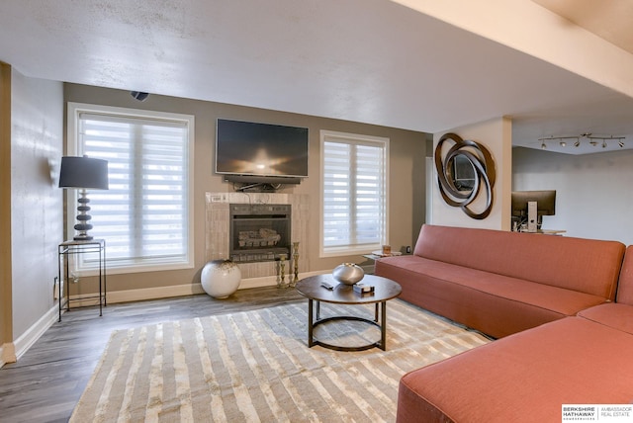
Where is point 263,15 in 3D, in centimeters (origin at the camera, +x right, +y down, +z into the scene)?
(-30, -110, 166)

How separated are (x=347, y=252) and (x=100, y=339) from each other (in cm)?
341

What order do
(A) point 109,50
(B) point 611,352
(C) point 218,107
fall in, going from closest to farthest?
(B) point 611,352 → (A) point 109,50 → (C) point 218,107

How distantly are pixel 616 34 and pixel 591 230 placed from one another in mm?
5248

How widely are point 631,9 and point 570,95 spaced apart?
0.88 m

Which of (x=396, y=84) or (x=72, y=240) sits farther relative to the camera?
(x=72, y=240)

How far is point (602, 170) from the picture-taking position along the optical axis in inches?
234

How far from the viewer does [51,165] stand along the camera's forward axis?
300 centimetres

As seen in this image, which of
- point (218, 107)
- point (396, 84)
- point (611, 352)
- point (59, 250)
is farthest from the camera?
point (218, 107)

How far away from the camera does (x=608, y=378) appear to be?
4.05ft

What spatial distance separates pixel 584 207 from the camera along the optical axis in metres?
6.17

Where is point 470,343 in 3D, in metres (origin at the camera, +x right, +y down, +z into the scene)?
(1.28, 1.10, 2.46)

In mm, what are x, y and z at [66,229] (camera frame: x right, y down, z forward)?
(-2852, 209, 3379)

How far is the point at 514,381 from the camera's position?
3.92 ft

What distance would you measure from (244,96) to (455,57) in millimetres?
1960

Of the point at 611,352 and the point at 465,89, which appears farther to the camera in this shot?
the point at 465,89

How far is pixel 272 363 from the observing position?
2146 mm

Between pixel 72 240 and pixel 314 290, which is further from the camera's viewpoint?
pixel 72 240

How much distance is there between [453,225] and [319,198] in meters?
2.02

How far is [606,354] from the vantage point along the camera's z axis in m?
1.43

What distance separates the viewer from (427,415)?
112 cm

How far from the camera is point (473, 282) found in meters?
2.75

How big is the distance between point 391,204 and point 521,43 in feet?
11.6
